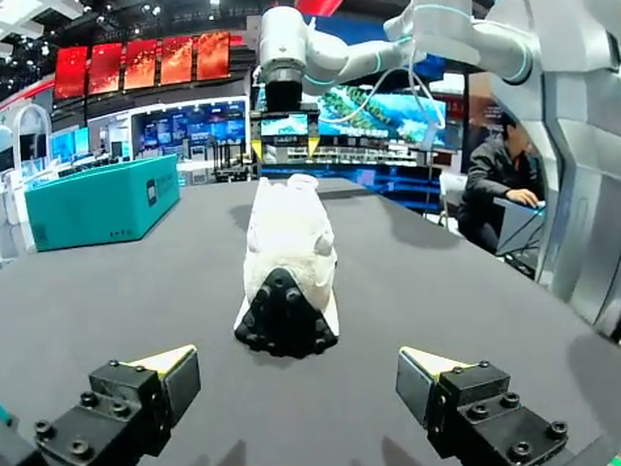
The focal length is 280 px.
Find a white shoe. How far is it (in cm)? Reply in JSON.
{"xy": [289, 309], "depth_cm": 19.3}
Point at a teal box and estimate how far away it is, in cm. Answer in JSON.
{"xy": [108, 204], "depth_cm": 40.9}
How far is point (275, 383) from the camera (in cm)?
18.8
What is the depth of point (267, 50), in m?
0.442
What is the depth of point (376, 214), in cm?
61.4
